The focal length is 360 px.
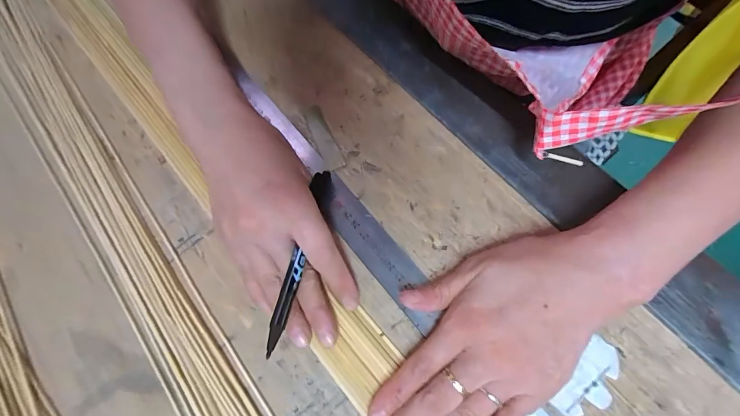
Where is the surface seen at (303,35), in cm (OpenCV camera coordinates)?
(-6.3, -16.2, 33.5)

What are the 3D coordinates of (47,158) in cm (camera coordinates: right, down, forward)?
(-26.5, -4.1, 29.2)

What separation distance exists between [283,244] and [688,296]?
0.27m

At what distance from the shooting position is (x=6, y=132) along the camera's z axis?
1.027ft

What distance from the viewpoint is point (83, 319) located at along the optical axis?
0.25 meters

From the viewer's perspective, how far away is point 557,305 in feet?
0.68

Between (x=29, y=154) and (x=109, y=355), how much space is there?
18.6 cm

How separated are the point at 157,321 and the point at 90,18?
0.31 metres

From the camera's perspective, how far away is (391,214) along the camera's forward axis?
0.882 ft

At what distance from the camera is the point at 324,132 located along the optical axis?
11.62 inches

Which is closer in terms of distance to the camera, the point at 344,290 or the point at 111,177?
the point at 344,290

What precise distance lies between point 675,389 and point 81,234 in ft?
1.38

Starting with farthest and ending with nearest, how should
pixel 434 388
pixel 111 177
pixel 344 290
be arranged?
pixel 111 177 → pixel 344 290 → pixel 434 388

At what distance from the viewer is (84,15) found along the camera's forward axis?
34.7 centimetres

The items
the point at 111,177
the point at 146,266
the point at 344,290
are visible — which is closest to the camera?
the point at 344,290

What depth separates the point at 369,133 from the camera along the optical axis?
11.59 inches

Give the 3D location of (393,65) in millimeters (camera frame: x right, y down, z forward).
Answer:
(21, -126, 315)

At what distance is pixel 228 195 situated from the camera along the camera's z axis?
0.759ft

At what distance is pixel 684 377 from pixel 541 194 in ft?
0.46

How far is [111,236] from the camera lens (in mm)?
267

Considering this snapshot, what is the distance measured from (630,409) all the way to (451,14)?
0.26 m

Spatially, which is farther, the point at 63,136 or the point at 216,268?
the point at 63,136

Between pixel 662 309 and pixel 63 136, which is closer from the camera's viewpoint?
pixel 662 309
